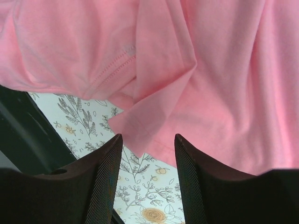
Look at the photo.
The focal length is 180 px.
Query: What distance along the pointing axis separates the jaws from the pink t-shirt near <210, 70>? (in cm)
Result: roughly 3.9 cm
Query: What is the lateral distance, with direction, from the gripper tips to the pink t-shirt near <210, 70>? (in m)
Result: 0.049 m to the right
